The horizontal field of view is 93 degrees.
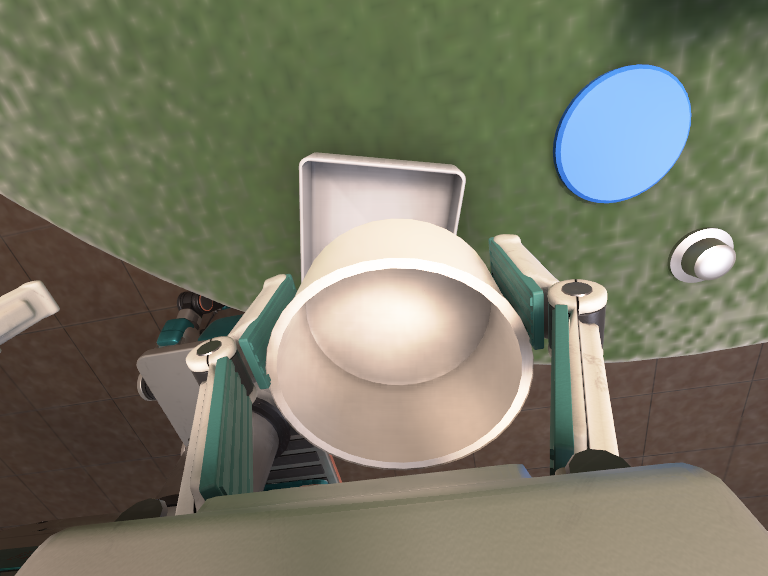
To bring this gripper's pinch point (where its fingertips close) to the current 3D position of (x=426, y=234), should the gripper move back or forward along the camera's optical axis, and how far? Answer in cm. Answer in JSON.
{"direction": "back", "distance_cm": 2.2}

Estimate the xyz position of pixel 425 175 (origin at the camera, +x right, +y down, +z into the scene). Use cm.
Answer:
(3.6, -9.7, 31.8)

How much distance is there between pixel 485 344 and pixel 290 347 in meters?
0.097

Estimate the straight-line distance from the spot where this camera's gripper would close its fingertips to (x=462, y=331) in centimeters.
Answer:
4.9

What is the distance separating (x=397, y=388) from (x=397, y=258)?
0.359 feet

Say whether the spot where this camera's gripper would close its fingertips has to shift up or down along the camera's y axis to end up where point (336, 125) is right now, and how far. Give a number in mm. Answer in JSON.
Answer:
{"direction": "up", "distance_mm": 136}

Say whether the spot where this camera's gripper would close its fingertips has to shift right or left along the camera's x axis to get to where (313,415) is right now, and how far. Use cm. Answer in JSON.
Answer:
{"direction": "left", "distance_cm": 3.5}

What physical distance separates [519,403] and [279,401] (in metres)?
0.097

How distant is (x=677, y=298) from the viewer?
0.366 meters

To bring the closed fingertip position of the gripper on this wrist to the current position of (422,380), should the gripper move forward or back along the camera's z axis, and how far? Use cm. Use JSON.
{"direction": "forward", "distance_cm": 3.6}

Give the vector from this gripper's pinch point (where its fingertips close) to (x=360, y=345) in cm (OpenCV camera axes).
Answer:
(-1.6, 3.0, 2.8)

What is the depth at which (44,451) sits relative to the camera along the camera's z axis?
1642mm

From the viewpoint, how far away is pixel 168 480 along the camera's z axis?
0.597m

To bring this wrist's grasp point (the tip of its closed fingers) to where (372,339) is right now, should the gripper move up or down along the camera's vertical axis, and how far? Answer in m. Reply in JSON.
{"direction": "down", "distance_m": 0.027}

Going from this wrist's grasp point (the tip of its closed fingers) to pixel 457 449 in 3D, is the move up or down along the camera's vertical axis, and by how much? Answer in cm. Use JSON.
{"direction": "down", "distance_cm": 7.0}

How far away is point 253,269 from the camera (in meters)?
0.365

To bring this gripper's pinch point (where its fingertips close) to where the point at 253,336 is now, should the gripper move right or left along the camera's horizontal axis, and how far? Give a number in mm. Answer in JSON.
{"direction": "left", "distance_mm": 52}

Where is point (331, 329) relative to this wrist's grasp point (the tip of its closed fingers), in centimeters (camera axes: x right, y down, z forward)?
(-3.1, 2.1, 2.4)

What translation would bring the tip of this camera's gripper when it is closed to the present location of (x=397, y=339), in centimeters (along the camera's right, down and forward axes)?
(0.4, 2.7, 2.5)

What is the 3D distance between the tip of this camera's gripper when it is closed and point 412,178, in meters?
0.177
